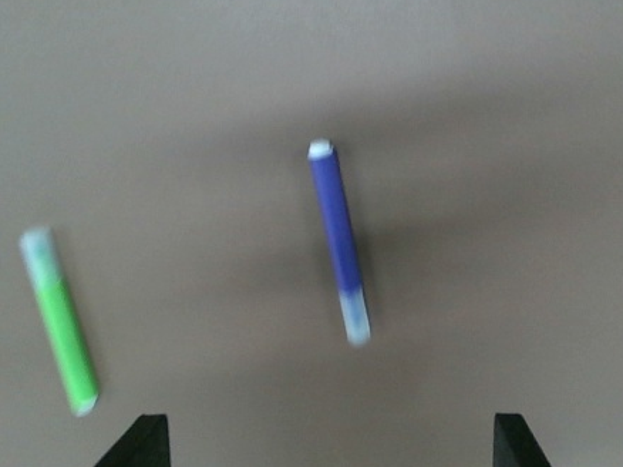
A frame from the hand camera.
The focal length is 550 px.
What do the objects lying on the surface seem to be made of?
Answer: Probably plastic
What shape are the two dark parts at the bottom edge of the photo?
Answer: Roughly triangular and pointed
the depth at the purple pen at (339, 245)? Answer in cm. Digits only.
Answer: 34.2
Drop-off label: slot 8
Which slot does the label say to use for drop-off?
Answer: The label says to use slot 8.
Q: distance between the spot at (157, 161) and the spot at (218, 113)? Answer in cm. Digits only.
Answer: 5.0
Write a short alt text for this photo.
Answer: A blue marker and a green marker lie apart on a plain grey-brown surface, with dark gripper tips at the bottom edge.
